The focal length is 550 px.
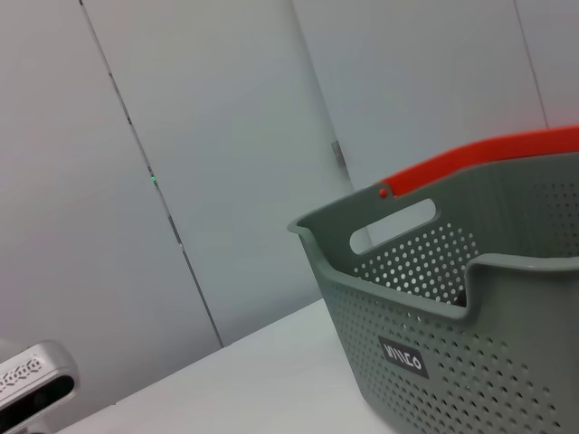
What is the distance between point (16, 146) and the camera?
0.774 meters

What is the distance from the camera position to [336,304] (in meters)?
0.489

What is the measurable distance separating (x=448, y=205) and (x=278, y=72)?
15.32 inches

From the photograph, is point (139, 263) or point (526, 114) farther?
point (139, 263)

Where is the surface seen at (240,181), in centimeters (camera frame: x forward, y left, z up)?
(87.2, 8.8, 6.2)

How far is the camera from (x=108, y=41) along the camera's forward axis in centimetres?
78.9

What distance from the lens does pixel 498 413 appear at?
0.321 metres

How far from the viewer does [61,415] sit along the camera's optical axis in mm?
847

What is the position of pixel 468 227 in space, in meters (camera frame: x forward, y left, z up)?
(0.614, -0.193, -0.008)

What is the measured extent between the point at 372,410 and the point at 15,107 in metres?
0.619

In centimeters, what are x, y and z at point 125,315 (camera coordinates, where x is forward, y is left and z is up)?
(85.0, 26.2, -14.7)

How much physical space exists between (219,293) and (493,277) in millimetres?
664

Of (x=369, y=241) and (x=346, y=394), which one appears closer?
(x=346, y=394)

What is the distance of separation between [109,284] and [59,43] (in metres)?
0.353

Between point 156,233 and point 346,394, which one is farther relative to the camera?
point 156,233

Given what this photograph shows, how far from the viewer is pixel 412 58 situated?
689mm

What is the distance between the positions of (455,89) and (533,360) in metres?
0.440

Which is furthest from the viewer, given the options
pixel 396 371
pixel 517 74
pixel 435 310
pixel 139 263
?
pixel 139 263

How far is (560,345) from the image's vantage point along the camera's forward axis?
25.7 centimetres

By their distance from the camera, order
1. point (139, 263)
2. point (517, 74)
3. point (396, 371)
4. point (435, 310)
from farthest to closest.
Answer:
point (139, 263)
point (517, 74)
point (396, 371)
point (435, 310)

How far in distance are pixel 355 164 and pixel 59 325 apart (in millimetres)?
517

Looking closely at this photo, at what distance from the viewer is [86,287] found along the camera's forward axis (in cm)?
82.8

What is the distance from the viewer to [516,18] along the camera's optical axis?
54.6cm
